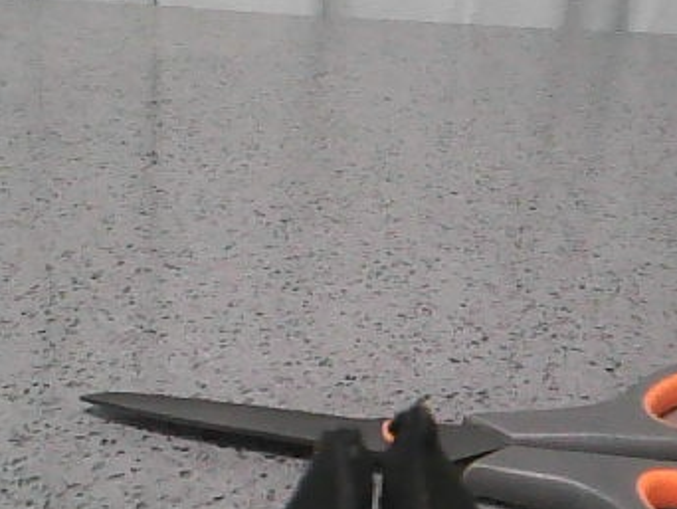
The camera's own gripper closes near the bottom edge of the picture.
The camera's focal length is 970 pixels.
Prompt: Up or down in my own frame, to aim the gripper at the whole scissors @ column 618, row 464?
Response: Down.

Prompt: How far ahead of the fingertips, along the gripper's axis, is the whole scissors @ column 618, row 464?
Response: About 9.8 centimeters.

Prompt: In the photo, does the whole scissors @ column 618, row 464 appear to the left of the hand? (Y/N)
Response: N.

